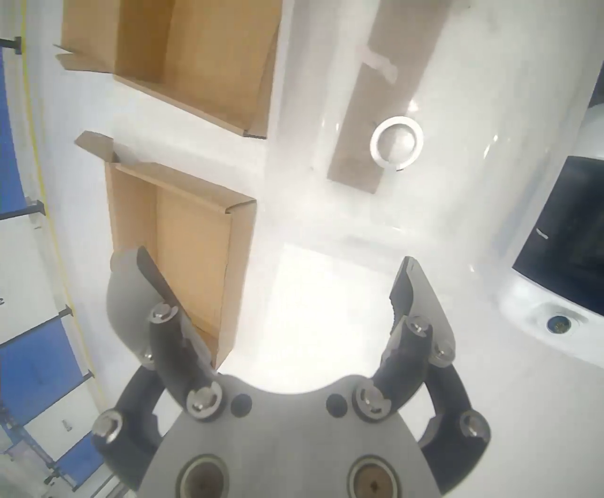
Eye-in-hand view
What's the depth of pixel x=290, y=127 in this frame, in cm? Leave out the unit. 26.7
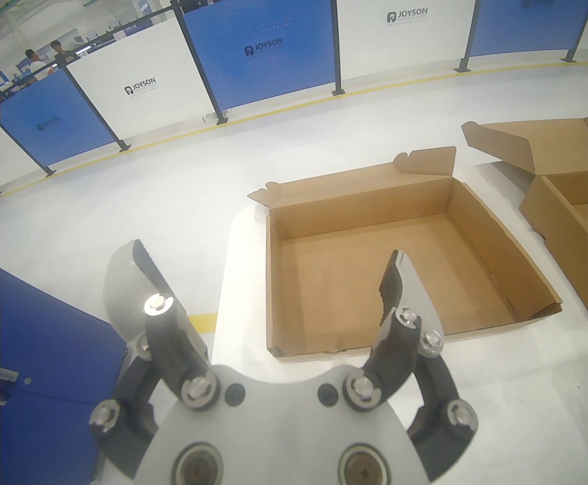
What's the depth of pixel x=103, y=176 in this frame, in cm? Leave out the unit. 259.3
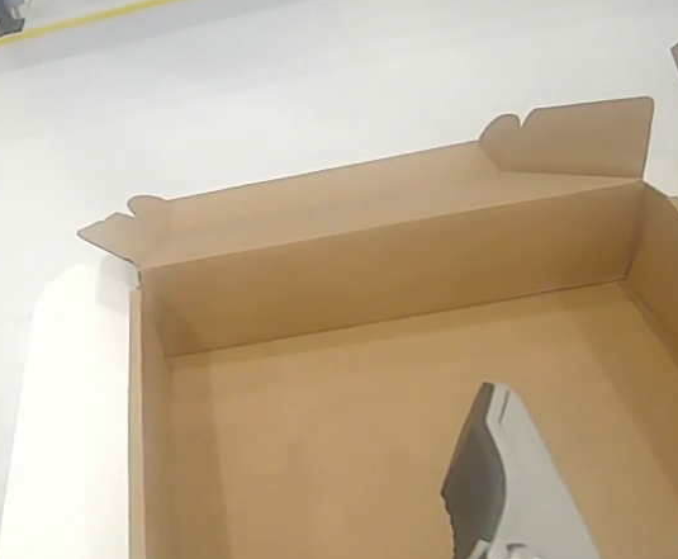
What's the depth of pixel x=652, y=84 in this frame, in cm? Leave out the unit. 201.7
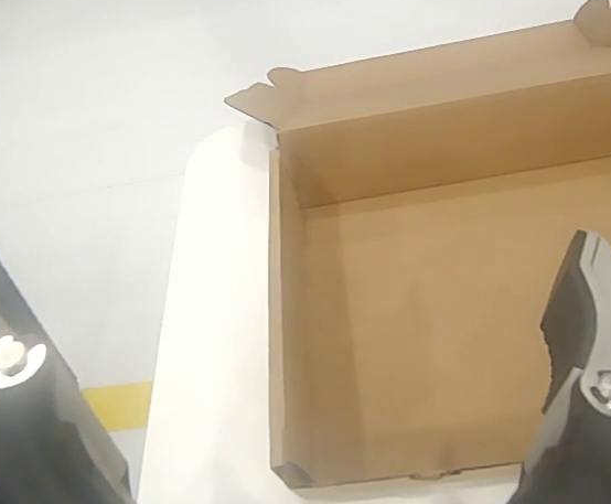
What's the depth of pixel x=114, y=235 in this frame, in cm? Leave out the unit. 151.1
